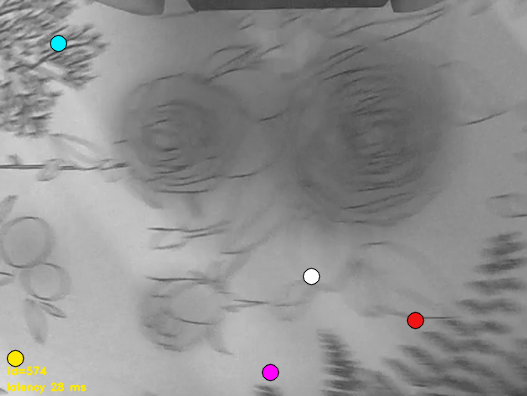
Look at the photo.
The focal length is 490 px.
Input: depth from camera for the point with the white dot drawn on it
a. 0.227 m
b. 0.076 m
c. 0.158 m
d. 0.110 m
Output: d.
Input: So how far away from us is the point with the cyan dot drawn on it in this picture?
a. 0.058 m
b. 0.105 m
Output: b.
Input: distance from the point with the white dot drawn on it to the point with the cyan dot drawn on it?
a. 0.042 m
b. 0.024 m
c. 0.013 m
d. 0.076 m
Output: d.
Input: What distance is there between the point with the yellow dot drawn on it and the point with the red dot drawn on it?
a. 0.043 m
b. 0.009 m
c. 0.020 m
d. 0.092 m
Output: d.
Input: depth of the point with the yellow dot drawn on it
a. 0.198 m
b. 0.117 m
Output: b.
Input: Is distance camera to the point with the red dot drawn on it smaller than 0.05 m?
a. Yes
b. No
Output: b.
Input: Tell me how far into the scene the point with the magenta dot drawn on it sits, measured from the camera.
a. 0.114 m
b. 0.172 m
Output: a.
